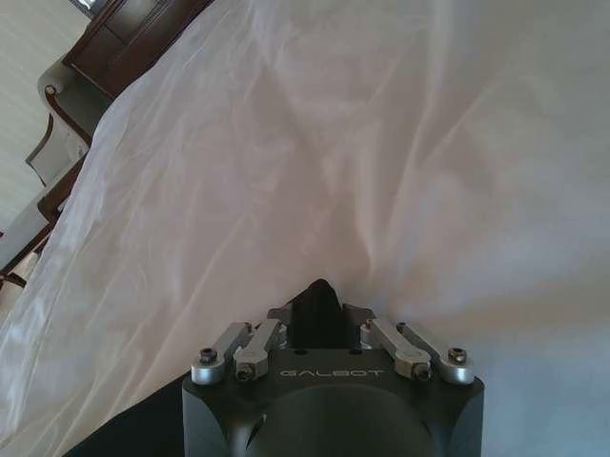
1. Which is nearer to the camera, would you say: the point at (514,352) or the point at (172,376)?
A. the point at (172,376)
B. the point at (514,352)
B. the point at (514,352)
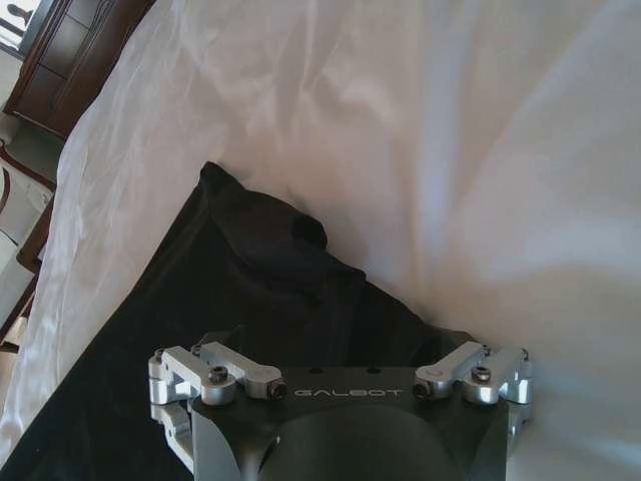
2. Which is nearer to the camera, would you say: the black cloth seen at (250,291) or the point at (539,316)?
A. the point at (539,316)
B. the black cloth seen at (250,291)
A. the point at (539,316)
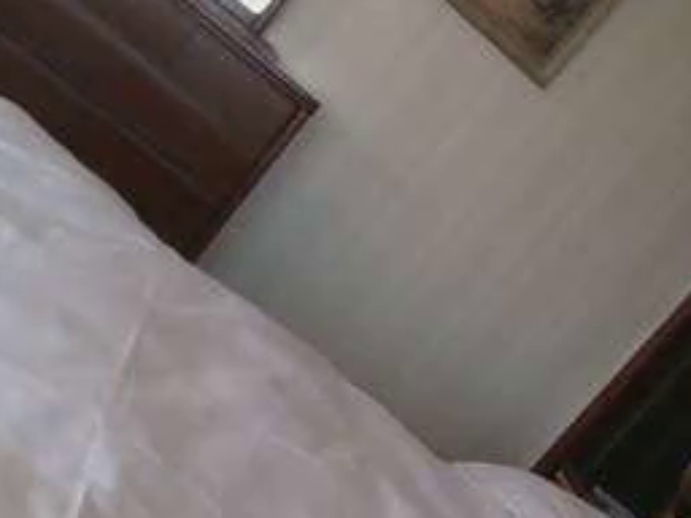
3. Which is nearer to the camera, would you say: the point at (306,168) or the duvet seen at (93,416)?
A. the duvet seen at (93,416)
B. the point at (306,168)
A. the duvet seen at (93,416)
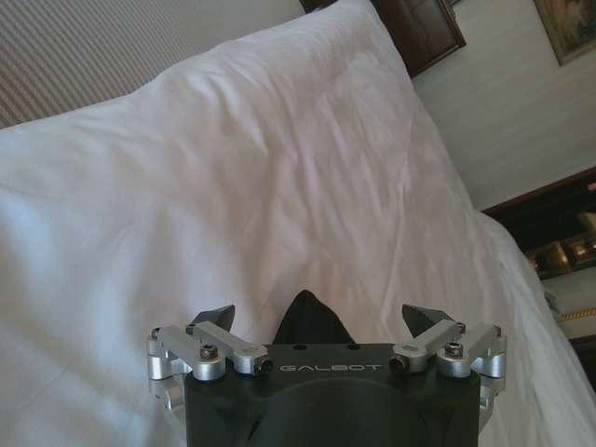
4. Which is nearer to the camera, would you say: the point at (494,174) or the point at (175,250)?
A. the point at (494,174)
B. the point at (175,250)
B. the point at (175,250)
